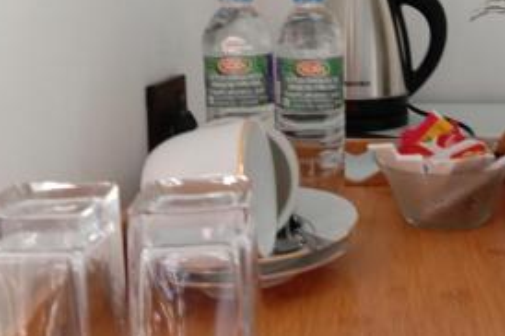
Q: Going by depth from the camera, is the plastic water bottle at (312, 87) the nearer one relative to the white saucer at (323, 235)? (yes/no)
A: no
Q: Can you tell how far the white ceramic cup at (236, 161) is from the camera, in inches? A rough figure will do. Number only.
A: 29
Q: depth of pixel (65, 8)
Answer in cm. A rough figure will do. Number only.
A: 83
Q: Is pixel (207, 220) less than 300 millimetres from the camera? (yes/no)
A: no
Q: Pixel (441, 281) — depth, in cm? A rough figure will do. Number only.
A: 80
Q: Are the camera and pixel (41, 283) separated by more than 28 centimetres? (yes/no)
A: yes
